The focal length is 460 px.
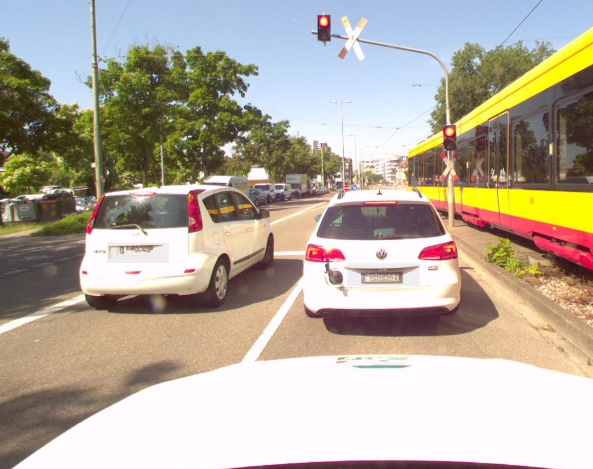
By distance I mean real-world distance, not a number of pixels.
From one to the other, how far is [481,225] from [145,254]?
10076mm

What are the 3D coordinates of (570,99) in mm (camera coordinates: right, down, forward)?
(3799, -1823, 5691)

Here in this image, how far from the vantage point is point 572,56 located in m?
5.60

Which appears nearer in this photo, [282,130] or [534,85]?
[534,85]

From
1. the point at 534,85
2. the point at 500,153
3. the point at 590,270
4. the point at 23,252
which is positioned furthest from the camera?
the point at 23,252

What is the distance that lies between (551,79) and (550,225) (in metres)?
2.23

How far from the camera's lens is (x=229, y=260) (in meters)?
6.59

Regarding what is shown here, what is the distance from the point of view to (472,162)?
499 inches

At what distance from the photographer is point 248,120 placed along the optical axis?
33.7 meters

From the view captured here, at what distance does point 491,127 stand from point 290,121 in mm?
48873

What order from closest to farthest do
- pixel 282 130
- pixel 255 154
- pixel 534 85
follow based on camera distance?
pixel 534 85 → pixel 255 154 → pixel 282 130

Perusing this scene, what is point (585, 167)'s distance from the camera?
216 inches

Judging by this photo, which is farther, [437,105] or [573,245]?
[437,105]

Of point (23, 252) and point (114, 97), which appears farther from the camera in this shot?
point (114, 97)

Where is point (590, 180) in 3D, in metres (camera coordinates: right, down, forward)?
(3.82, -0.67, 5.40)

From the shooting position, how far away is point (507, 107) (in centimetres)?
856

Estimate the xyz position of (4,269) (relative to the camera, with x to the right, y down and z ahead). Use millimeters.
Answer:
(-6150, 638, 11211)

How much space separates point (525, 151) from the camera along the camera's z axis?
299 inches

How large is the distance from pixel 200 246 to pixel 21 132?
92.7ft

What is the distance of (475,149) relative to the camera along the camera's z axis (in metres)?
12.6

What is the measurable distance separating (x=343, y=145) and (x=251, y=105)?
1318cm

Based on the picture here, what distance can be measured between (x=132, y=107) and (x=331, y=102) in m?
26.7

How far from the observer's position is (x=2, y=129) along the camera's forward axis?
28.2 metres
